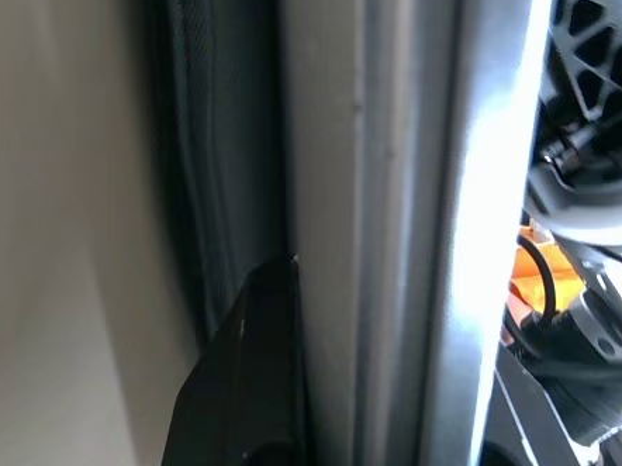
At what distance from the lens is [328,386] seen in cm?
6.1

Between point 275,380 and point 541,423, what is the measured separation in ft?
0.103

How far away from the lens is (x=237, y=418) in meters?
0.061

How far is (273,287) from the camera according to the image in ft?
0.247

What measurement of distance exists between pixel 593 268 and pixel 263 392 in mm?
211

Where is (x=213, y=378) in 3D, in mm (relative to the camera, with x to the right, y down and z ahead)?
(-12, 17, 66)

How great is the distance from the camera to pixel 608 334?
10.50 inches

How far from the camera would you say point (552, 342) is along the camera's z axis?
290 millimetres

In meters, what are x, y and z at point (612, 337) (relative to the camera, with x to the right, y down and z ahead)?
(0.141, 0.048, 0.265)

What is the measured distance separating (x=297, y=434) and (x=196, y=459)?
0.037 ft

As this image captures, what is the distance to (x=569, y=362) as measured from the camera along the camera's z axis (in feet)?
0.929

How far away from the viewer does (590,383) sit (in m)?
0.278

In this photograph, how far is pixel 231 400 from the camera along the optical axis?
63mm

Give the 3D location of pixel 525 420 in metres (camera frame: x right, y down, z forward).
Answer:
(0.025, 0.022, 0.066)

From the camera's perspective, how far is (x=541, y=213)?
19.6 cm
